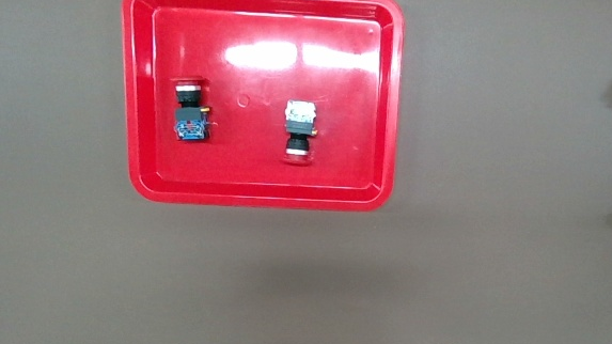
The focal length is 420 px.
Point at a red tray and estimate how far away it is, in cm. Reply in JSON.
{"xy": [264, 46], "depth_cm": 51.9}
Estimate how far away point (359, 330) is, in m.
0.598
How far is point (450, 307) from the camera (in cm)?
59.5
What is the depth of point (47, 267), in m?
0.564
